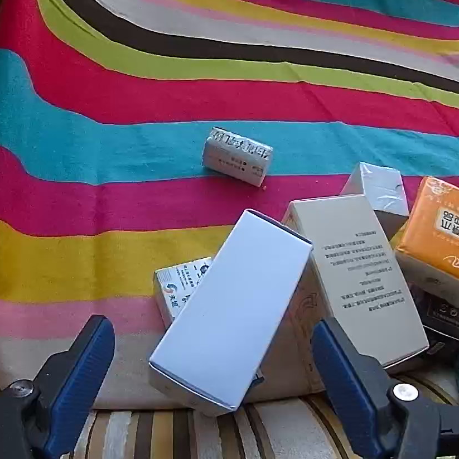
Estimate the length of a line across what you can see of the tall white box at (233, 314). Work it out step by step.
True size ≈ 3.3 cm
Endpoints: (192, 294), (274, 334)
Apparent size = √((274 - 192)² + (334 - 294)²) = 91 px
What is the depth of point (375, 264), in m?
0.157
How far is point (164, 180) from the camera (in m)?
0.236
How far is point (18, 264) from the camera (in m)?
0.181
